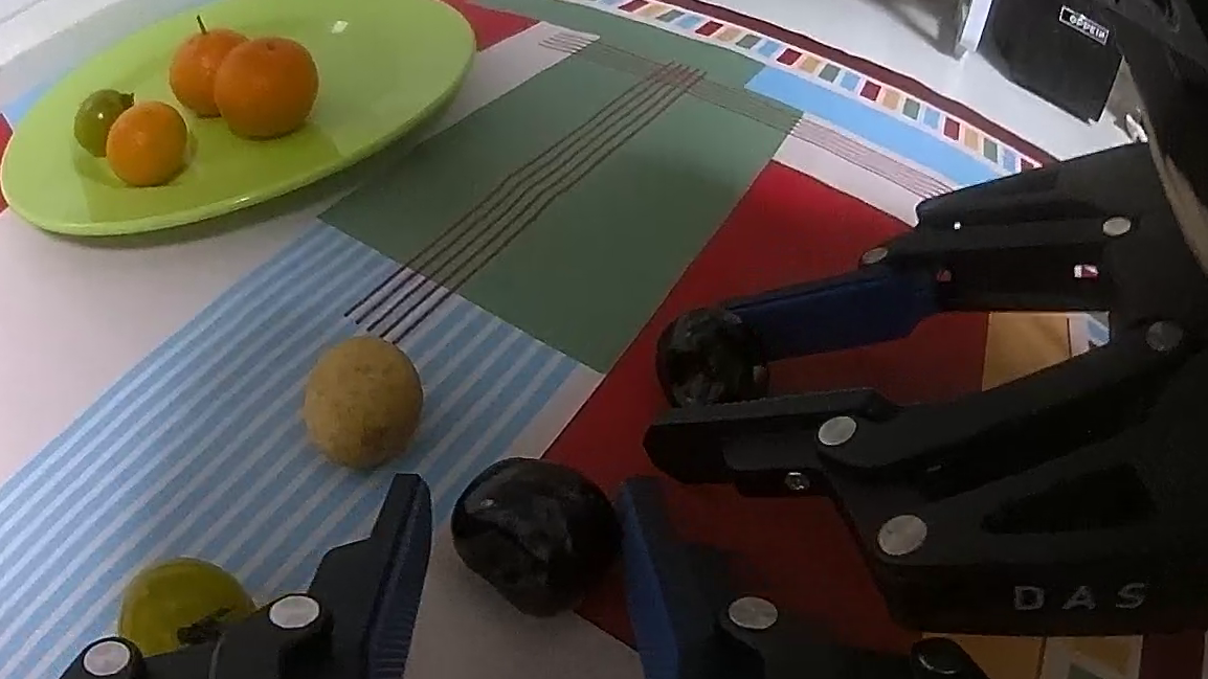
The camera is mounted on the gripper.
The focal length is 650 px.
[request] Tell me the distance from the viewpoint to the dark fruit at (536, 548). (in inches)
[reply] 4.2 inches.
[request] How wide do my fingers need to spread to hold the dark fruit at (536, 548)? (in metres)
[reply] 0.029 metres wide.
